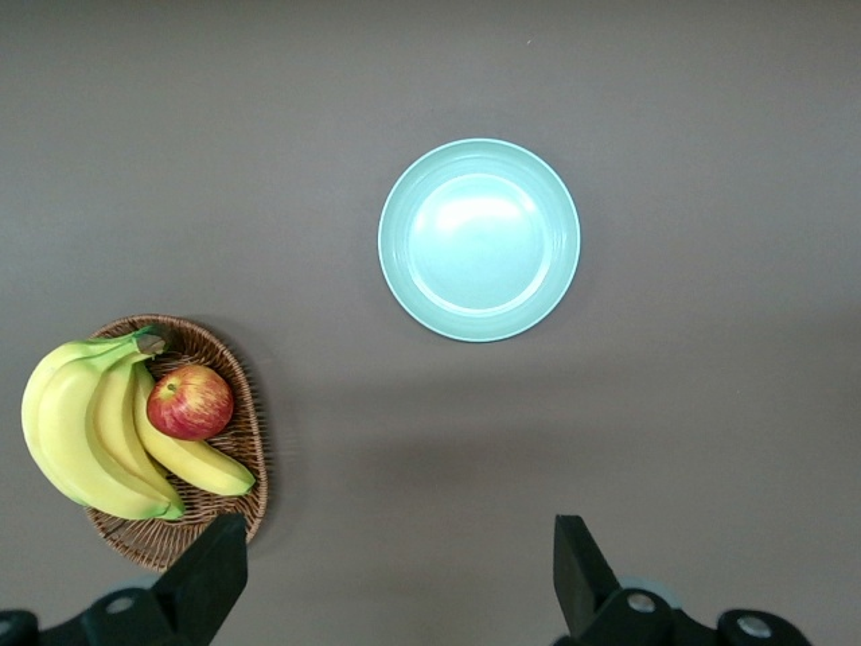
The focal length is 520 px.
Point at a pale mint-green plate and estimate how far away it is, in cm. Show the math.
Location: (479, 228)
Edge pixels: (478, 139), (478, 341)
Size in pixels = 341 - 139 = 202 px
True size ≈ 19.7 cm
Distance = focal length · true size / size in pixels = 520 · 19.7 / 202 = 50.7 cm
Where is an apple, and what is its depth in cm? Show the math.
Location: (190, 404)
Edge pixels: (190, 365), (190, 439)
Size in pixels = 439 - 365 = 74 px
True size ≈ 7.2 cm
Distance = focal length · true size / size in pixels = 520 · 7.2 / 74 = 50.6 cm
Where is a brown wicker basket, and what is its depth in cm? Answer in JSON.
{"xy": [154, 541], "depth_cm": 57.0}
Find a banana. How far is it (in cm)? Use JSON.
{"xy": [195, 463], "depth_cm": 52.5}
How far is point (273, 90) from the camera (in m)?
0.529
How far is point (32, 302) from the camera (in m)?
0.565
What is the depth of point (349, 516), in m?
0.575
